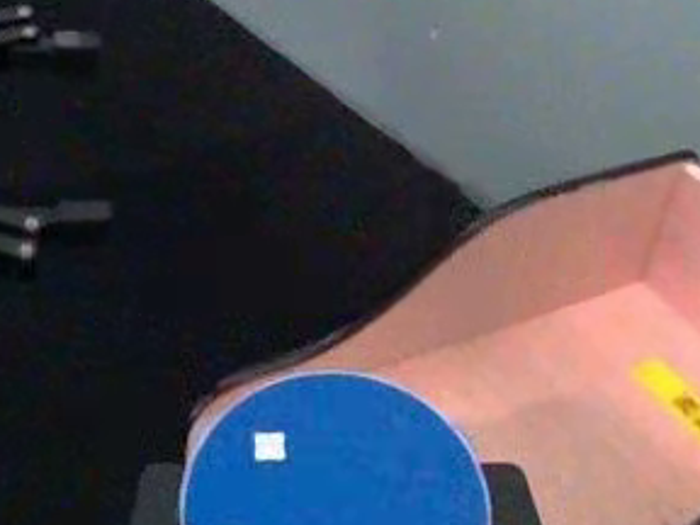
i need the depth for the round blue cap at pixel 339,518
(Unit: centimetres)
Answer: Roughly 14.3 cm from the viewpoint.
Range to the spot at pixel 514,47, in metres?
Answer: It's 0.481 m away.
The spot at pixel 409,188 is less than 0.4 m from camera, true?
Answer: no
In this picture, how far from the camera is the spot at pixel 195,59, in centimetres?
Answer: Its depth is about 64.1 cm.
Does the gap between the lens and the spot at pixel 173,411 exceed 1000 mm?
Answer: no
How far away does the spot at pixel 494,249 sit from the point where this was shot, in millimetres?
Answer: It's about 311 mm away.
